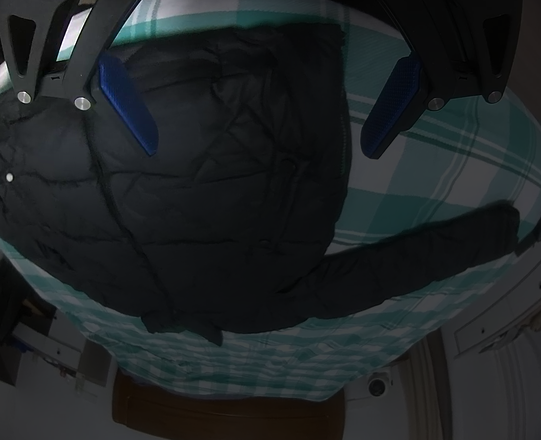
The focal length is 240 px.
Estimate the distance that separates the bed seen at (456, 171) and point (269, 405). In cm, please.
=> About 182.1 cm.
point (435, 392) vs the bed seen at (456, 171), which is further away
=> Point (435, 392).
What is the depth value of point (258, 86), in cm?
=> About 17.2 cm.
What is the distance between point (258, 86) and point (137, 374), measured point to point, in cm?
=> About 177.0 cm.
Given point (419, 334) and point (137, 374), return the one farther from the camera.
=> Point (137, 374).
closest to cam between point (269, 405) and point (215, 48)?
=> Point (215, 48).
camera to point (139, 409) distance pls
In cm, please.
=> About 121.7 cm.
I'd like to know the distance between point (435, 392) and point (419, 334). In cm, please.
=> About 134.3 cm.
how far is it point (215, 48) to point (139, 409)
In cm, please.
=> About 211.4 cm.
